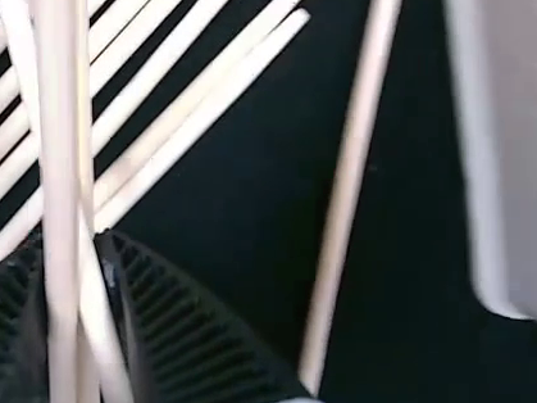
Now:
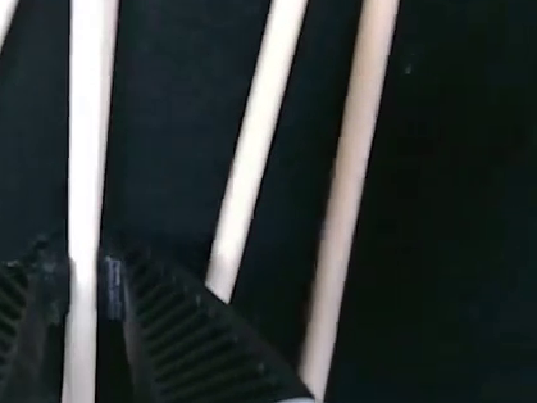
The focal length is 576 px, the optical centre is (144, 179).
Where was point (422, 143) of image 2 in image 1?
[381, 226]
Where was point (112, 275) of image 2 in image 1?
moved
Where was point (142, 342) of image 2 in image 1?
on the gripper
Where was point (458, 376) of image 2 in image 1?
out of view
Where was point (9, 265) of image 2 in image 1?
on the gripper
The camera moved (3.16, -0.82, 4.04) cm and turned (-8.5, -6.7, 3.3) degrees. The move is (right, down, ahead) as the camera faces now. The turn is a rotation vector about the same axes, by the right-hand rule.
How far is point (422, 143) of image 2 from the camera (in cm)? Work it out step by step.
Match in image 1: (381, 226)
Lens distortion: small
With the camera's turn undone = (381, 226) rotated by (8.5, 6.7, -3.3) degrees = (464, 124)
Disparity in x = 464 − 422 = 42 px
Pixels from centre = 464 − 144 = 320 px
Depth = (focal length × move right − pixels from centre × move ahead) / disparity = (576 × 3.16 − 320 × 4.04) / 42 = (1820.16 − 1292.8) / 42 = 527.36 / 42 = 12.6 cm
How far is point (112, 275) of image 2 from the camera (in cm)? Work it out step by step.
Match in image 1: it moved, so can't triangulate
Estimated depth ≈ 12.2 cm
